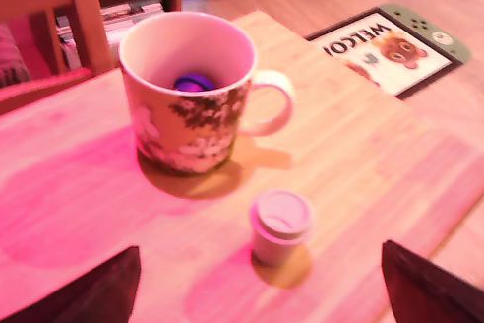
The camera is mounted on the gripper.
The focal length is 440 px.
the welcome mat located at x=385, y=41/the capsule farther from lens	welcome mat
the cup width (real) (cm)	9.4
